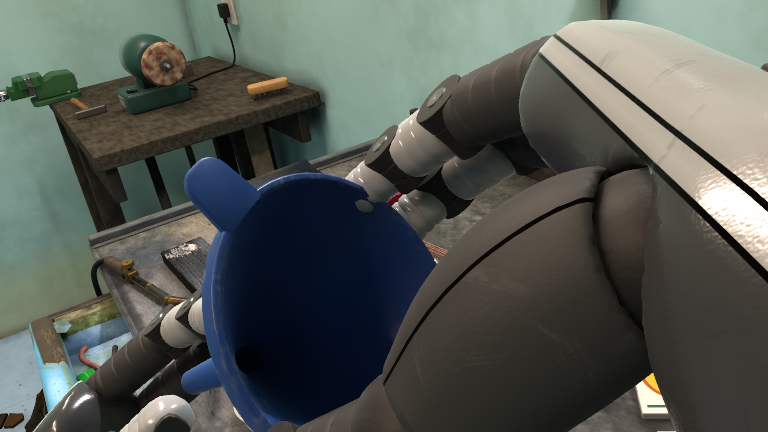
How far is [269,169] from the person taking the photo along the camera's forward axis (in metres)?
1.76

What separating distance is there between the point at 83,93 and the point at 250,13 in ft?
1.87

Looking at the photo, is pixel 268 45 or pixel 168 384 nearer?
pixel 168 384

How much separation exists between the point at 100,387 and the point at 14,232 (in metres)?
2.27

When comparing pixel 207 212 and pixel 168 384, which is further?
pixel 168 384

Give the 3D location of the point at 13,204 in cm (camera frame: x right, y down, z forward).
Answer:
(-120.5, -3.7, 223.6)

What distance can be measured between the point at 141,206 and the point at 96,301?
1615mm

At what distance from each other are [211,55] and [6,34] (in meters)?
0.60

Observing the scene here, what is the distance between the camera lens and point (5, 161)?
2.19m

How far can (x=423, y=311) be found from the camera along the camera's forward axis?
3.78 inches

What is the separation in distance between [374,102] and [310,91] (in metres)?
0.26

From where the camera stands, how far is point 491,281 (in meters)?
0.09

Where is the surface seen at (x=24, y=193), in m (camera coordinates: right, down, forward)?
(-1.173, -0.073, 2.243)

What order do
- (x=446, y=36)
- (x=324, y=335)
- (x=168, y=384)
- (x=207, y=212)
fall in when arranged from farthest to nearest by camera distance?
(x=446, y=36)
(x=168, y=384)
(x=324, y=335)
(x=207, y=212)

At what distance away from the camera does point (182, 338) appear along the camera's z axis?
255 millimetres

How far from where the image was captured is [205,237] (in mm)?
968

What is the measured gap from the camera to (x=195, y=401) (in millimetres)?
635

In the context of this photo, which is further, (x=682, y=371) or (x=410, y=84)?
(x=410, y=84)

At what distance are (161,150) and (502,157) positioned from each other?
4.415 ft

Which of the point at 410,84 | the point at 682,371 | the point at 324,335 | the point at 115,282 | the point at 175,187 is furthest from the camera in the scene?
the point at 175,187

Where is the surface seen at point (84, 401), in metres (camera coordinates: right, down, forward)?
(-0.118, 0.073, 0.271)

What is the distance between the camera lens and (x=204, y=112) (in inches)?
61.49

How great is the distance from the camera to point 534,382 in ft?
0.28
